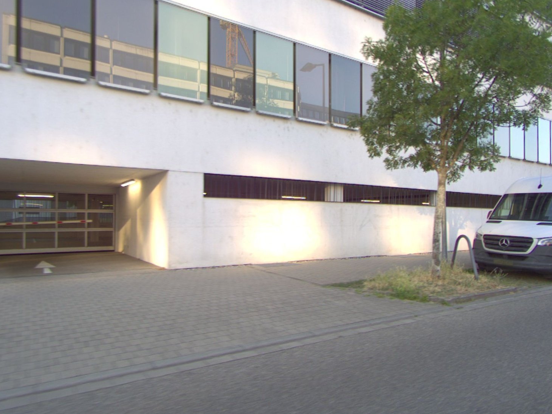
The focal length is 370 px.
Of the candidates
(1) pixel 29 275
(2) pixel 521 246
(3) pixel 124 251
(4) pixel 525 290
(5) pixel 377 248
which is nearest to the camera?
(1) pixel 29 275

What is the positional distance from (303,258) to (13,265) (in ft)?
24.4

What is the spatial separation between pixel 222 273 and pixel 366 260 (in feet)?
15.0

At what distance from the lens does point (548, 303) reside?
6.69 meters

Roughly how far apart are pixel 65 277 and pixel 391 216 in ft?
34.8

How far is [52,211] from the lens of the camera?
1207cm

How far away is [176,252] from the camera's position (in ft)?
29.2

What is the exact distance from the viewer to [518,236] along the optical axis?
29.8 feet

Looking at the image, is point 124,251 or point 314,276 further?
point 124,251

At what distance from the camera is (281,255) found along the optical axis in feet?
35.4

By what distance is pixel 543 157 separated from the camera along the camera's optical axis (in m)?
20.4

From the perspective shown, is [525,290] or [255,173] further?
[255,173]

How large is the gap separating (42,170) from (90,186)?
10.9ft

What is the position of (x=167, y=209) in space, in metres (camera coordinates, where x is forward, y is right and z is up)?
(8.82, -2.63, -0.06)

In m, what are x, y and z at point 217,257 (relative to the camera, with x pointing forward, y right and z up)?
(9.56, -1.53, -1.25)

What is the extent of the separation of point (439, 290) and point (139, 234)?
7.94 m

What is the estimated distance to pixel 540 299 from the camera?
6.93 m

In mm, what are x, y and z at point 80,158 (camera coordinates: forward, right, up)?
(7707, -4191, 1002)

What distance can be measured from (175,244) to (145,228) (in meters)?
1.80

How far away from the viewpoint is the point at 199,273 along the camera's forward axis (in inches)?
337

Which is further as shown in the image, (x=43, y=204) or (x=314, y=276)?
(x=43, y=204)

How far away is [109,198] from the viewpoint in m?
13.2

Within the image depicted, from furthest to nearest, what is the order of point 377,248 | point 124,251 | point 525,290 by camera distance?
point 377,248, point 124,251, point 525,290
